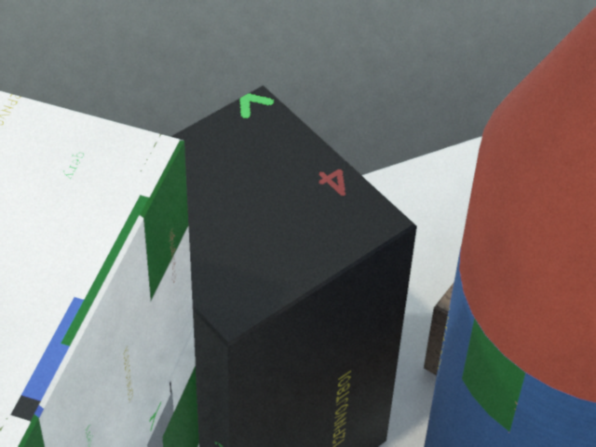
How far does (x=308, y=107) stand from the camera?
1.020 m

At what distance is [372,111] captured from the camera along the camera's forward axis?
1.054 metres

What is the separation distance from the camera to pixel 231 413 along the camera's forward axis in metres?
0.401

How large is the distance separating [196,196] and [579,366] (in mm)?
131

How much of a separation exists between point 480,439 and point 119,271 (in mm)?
117

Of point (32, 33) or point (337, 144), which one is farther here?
point (337, 144)

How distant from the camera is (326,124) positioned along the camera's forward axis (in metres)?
1.042

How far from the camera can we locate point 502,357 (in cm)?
33.6

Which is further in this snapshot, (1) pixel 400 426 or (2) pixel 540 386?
(1) pixel 400 426

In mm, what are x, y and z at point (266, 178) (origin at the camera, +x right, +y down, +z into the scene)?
(-9, -13, 412)

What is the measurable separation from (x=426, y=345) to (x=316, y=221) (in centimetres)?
13.1

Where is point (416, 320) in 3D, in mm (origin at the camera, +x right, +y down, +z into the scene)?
(43, 35, 525)

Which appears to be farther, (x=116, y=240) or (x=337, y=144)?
(x=337, y=144)

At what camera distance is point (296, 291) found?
1.270ft

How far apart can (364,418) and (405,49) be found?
1.917 ft

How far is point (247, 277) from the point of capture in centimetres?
38.9

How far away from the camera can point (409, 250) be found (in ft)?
1.345
